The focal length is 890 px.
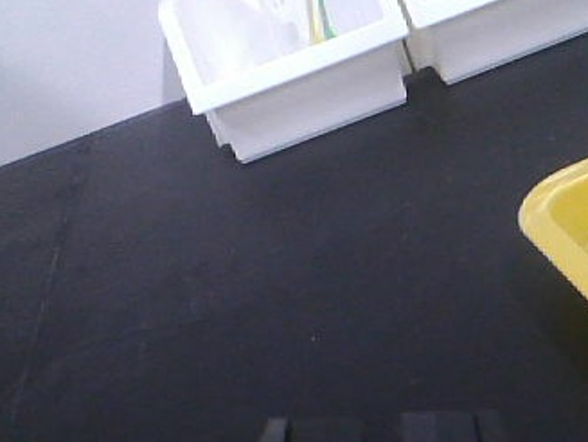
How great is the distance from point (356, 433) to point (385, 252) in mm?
371

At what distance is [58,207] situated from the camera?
2.298 ft

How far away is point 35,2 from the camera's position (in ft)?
2.578

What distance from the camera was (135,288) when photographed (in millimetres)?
540

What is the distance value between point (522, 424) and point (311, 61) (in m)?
0.334

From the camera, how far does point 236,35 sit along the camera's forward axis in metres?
0.770

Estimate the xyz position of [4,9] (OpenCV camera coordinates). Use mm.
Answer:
(-242, -177, 786)

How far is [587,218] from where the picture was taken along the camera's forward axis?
40.1 centimetres

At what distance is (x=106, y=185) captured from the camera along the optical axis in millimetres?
702

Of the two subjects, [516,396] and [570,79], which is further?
[570,79]

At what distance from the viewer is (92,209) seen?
26.49 inches

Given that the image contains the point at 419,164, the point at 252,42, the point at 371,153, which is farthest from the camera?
the point at 252,42

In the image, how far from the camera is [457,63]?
2.047ft

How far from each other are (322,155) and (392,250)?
0.156 meters

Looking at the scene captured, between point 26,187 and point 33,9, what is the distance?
0.504 feet

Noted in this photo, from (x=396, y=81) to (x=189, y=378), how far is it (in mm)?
284

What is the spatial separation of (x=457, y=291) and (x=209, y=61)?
315 millimetres

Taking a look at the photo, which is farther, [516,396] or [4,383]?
[4,383]

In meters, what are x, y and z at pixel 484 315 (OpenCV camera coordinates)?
(0.086, 0.043, 0.393)

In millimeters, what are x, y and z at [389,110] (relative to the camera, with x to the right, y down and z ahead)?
(68, -79, 632)

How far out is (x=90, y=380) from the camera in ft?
1.546

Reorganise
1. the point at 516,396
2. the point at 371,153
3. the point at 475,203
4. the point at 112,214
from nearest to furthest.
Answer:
1. the point at 516,396
2. the point at 475,203
3. the point at 371,153
4. the point at 112,214

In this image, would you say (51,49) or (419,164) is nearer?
(419,164)
